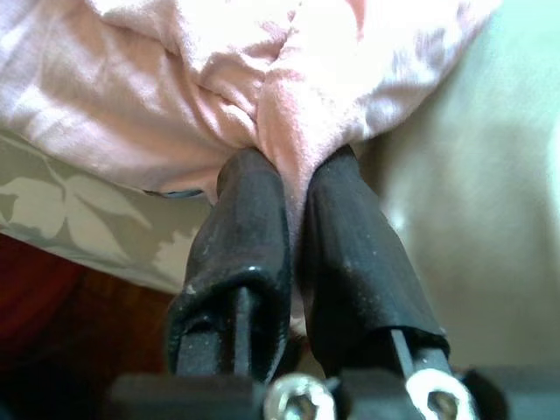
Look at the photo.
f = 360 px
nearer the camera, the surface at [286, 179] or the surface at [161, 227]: The surface at [286, 179]
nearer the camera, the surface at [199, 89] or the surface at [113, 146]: The surface at [199, 89]
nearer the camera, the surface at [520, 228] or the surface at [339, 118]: The surface at [339, 118]
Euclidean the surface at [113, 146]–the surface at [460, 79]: 105 mm
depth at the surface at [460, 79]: 92 mm
